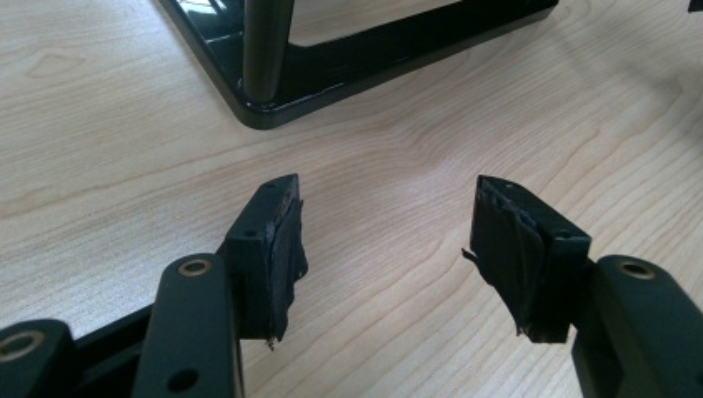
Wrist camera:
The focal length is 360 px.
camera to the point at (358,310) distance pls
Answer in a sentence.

In this image, the depth of the point at (358,310) is roughly 14.6 centimetres.

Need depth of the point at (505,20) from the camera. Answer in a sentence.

The point at (505,20) appears at a camera distance of 24.6 centimetres.

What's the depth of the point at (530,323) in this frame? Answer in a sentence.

Measured from the camera, the point at (530,323) is 7.6 centimetres away.

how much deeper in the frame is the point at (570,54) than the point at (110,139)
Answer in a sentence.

Taking the point at (110,139) as the reference, the point at (570,54) is farther away by 12.5 centimetres.

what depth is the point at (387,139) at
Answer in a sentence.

The range from the camera to the point at (387,139) is 18.7 centimetres.

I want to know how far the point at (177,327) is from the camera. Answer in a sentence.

The distance from the camera to the point at (177,327) is 5.5 centimetres.

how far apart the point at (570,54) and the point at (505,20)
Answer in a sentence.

The 3D distance between the point at (570,54) and the point at (505,20) comes to 6.6 centimetres.

